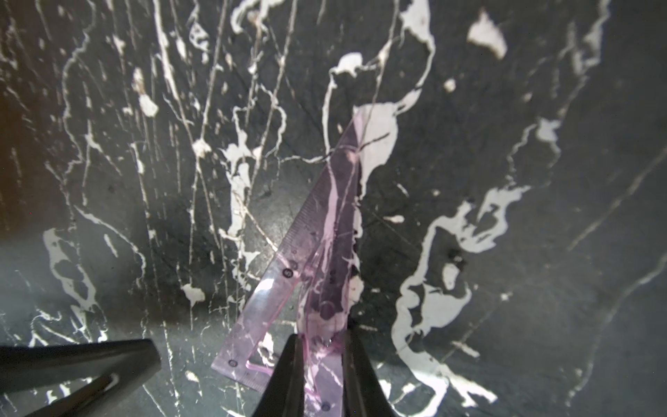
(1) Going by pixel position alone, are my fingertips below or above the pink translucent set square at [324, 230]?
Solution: below
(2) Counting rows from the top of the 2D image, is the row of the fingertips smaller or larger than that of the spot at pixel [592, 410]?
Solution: smaller
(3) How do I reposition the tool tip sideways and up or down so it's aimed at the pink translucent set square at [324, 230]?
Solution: left: 0.0cm and up: 4.6cm
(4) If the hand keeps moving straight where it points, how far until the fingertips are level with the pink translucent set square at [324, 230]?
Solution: 0.7cm
